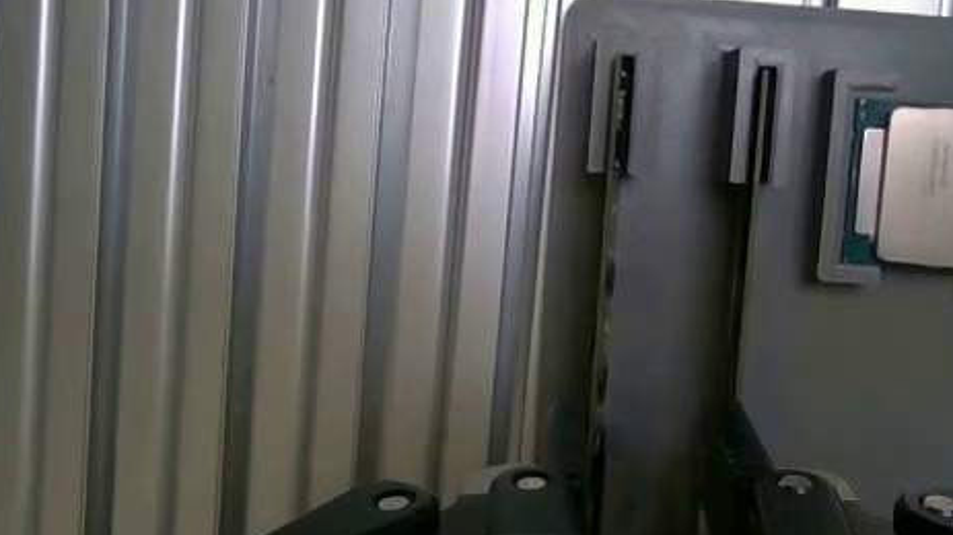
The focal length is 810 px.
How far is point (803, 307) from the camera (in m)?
0.230
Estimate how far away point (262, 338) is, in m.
0.239
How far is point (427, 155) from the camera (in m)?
0.237
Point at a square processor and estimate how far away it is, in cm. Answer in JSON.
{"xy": [943, 180], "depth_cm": 21.4}
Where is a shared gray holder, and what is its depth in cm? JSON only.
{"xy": [902, 381], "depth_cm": 23.1}
